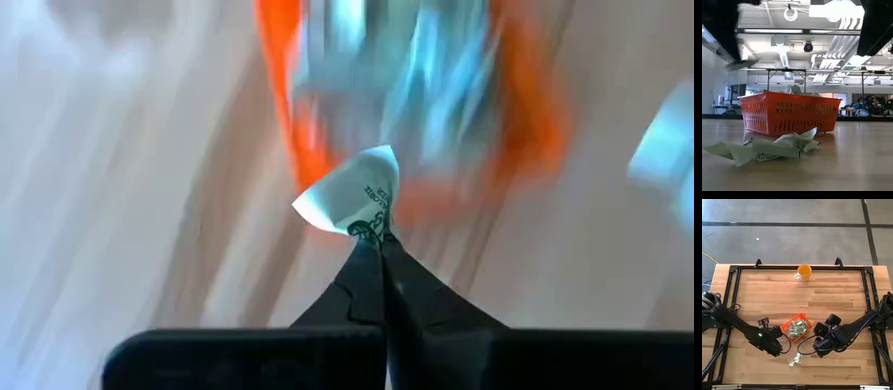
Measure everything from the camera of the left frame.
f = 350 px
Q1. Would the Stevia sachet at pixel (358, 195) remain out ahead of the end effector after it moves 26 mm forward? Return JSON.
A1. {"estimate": false}

